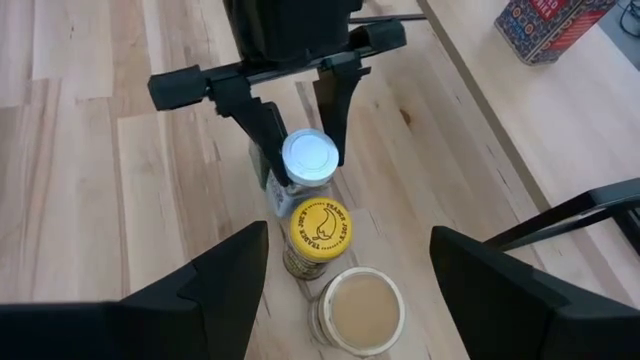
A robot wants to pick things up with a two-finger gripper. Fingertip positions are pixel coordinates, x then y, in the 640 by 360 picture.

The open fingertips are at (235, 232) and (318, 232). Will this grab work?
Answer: No

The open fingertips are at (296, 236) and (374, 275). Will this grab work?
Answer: No

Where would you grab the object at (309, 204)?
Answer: [[278, 218], [353, 257]]

